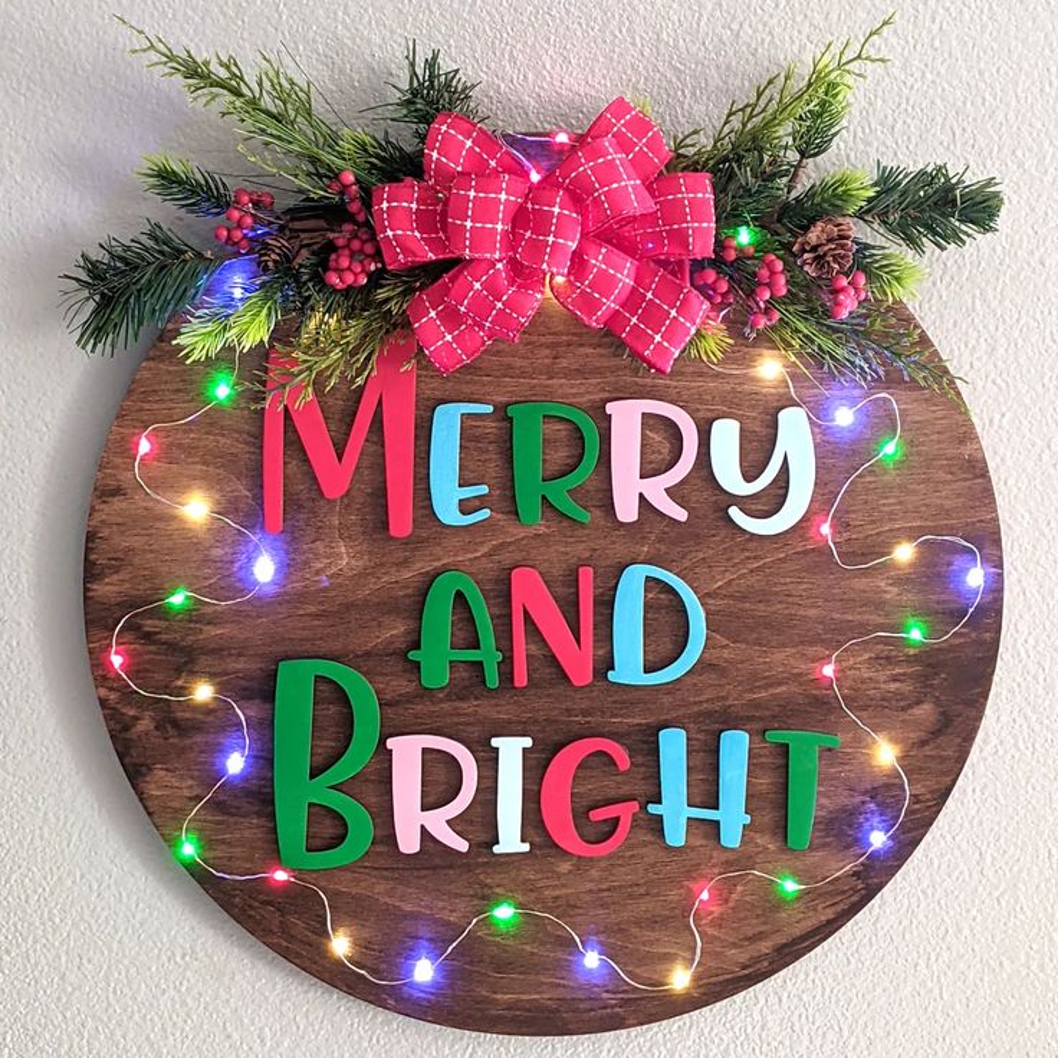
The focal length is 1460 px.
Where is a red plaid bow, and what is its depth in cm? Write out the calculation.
Pixel: (551, 237)
Edges: (378, 235), (712, 240)
Size in the image = sqrt((712 - 378)**2 + (240 - 235)**2) = 334 px
True size ~ 15.7 cm
Depth = focal length * true size / size in the image = 1460 * 15.7 / 334 = 68.6 cm
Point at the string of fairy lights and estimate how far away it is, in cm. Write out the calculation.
Pixel: (511, 912)
Edges: (144, 696), (971, 617)
Size in the image = sqrt((971 - 144)**2 + (696 - 617)**2) = 831 px
True size ~ 42.0 cm
Depth = focal length * true size / size in the image = 1460 * 42.0 / 831 = 73.8 cm
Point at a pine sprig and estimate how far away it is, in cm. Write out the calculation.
Pixel: (279, 118)
Edges: (121, 20), (397, 178)
Size in the image = sqrt((397 - 121)**2 + (178 - 20)**2) = 318 px
True size ~ 15.2 cm
Depth = focal length * true size / size in the image = 1460 * 15.2 / 318 = 69.8 cm
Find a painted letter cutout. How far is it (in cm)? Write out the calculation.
Pixel: (301, 764)
Edges: (318, 870), (319, 660)
Size in the image = sqrt((319 - 318)**2 + (870 - 660)**2) = 210 px
True size ~ 10.5 cm
Depth = focal length * true size / size in the image = 1460 * 10.5 / 210 = 73.0 cm
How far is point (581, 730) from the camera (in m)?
0.74
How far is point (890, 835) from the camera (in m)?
0.75
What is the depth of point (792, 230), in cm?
71.7
